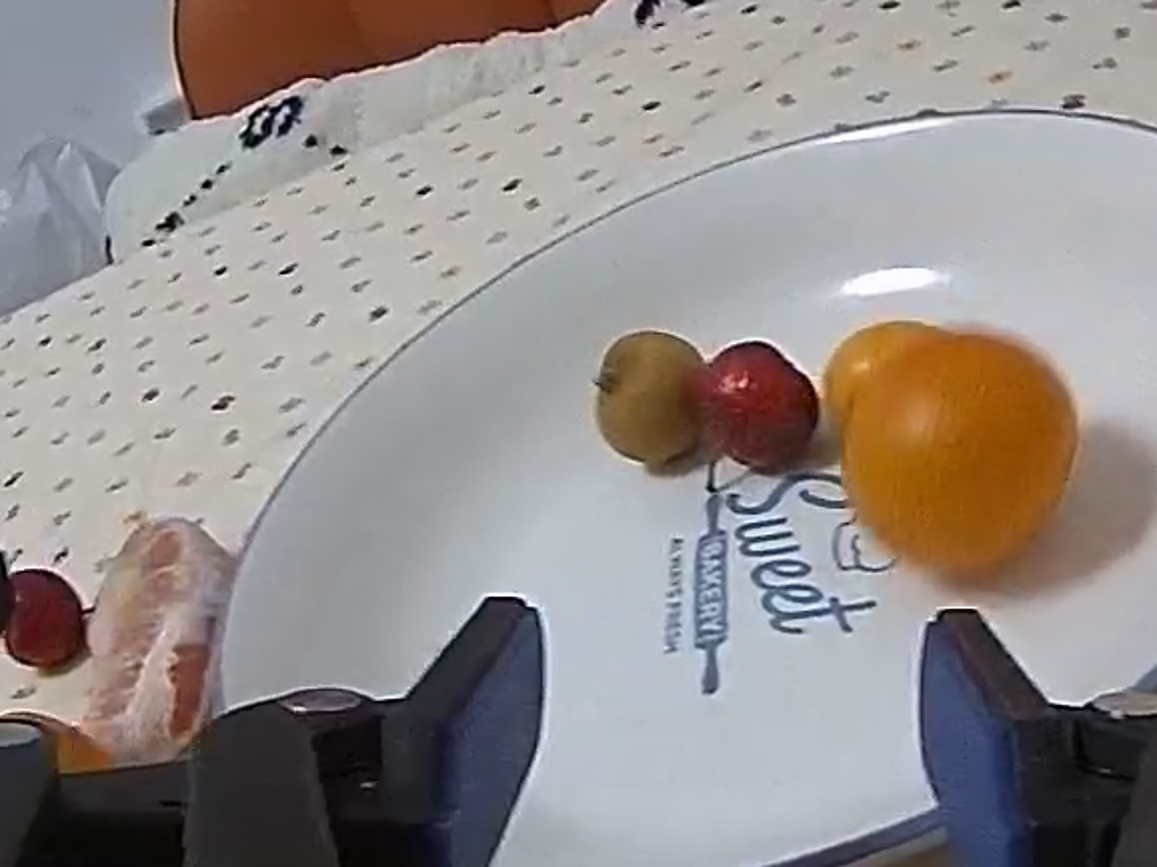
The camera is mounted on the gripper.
Question: Which way must the big orange at x=957, y=451 move to be centred horizontally in the photo, right or left?
Answer: Left

Question: If the robot picked up the small red fruit at x=757, y=405, would it need to carry it left or right to reach the big orange at x=957, y=451?
Answer: Right

Question: Does the big orange at x=957, y=451 measure more than 0.023 m in width? Reply YES or NO.
Answer: YES

Question: Relative to the big orange at x=957, y=451, which way is the kiwi in the photo: right or left?
Answer: Left

